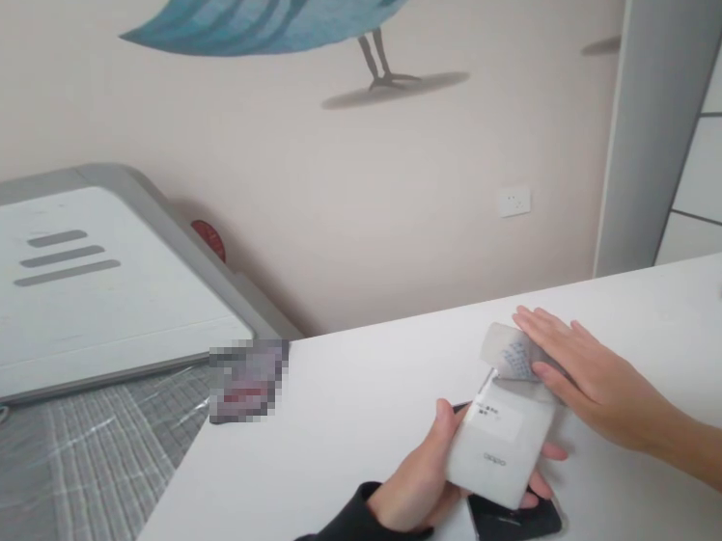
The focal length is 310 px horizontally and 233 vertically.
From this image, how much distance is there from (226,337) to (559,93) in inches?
42.51

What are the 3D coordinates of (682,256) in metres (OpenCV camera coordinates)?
(0.774, -0.046, 0.589)

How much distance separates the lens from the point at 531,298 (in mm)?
449

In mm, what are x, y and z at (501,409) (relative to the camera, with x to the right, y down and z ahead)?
(112, 150, 223)

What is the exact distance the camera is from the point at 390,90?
25.66 inches

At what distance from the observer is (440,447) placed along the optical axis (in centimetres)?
19.9

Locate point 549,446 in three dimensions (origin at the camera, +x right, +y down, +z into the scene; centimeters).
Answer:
(15.0, 18.9, 21.2)

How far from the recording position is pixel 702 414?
0.286 metres

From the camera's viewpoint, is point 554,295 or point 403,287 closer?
point 554,295

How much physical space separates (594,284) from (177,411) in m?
0.911

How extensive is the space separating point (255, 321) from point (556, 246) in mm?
875

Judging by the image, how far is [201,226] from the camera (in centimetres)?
83.8

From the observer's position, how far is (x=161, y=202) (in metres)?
0.679

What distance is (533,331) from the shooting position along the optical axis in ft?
0.822

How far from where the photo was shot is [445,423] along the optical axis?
7.99 inches

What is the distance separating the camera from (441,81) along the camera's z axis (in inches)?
24.31

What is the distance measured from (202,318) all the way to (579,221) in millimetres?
1045

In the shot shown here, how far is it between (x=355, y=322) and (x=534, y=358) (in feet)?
2.574

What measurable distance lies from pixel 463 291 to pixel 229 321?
0.633 m
